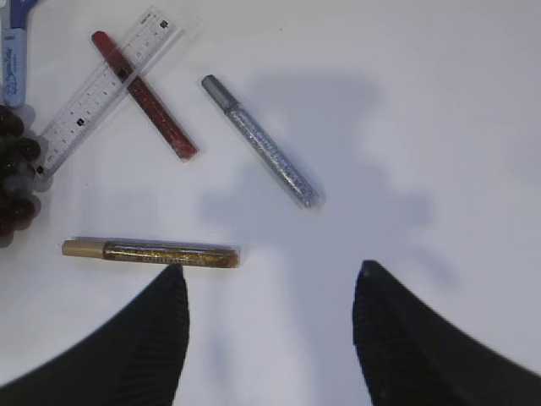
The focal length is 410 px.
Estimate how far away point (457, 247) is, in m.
0.292
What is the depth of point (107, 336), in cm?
8.0
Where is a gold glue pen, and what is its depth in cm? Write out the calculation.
Pixel: (152, 253)
Edge pixels: (62, 245), (239, 257)
Apparent size = sqrt((239 - 62)^2 + (257 - 245)^2) = 177 px
Real size ≈ 13.1 cm
Distance from the camera = focal length * real size / apparent size = 410 * 13.1 / 177 = 30.3 cm
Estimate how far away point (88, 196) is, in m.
0.323
